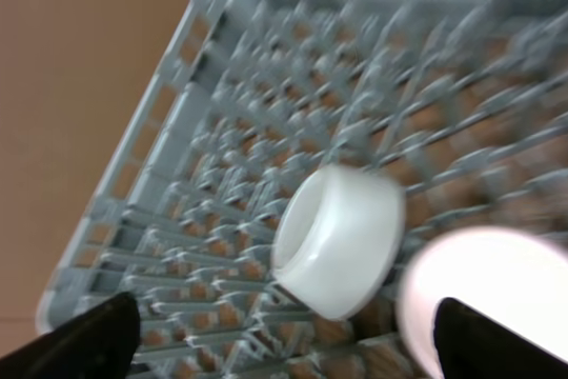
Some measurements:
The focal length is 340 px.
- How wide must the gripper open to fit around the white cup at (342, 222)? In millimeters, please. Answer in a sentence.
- I'd say 89 mm.
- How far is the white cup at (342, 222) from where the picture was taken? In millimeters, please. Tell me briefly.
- Maybe 225 mm.
